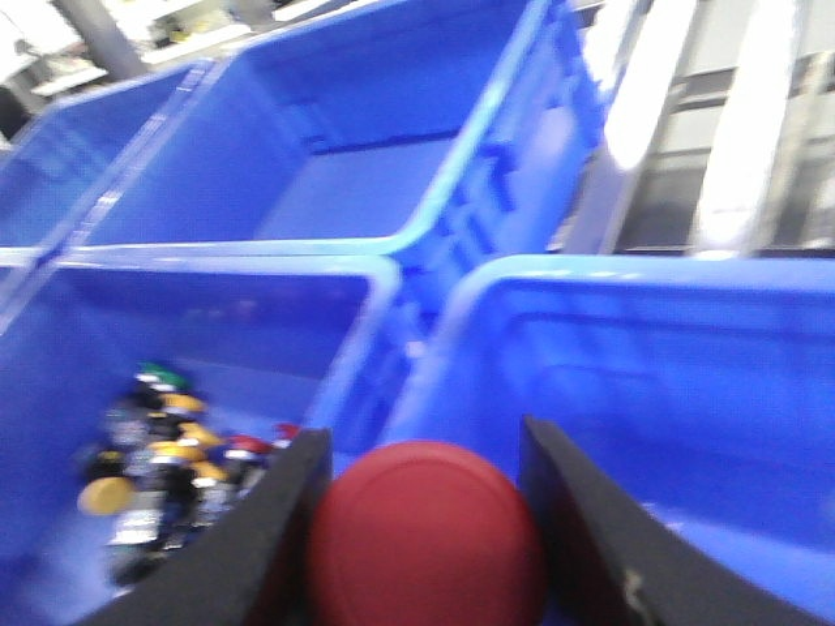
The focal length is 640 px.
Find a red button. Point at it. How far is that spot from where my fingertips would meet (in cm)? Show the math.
Where the fingertips would meet: pixel (429, 474), depth: about 11.7 cm
Red button: pixel (429, 536), depth: about 9.6 cm
Forward = object depth - fingertip depth = 9.6 - 11.7 = -2.1 cm
Right of the fingertips: about 0.0 cm
Down from the fingertips: about 0.4 cm
Total distance = sqrt(forward^2 + right^2 + down^2) = sqrt((-2.1)^2 + 0.0^2 + 0.4^2) = 2.1 cm
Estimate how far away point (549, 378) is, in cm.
37.9
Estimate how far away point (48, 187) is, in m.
1.044
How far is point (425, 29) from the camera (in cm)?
63.3
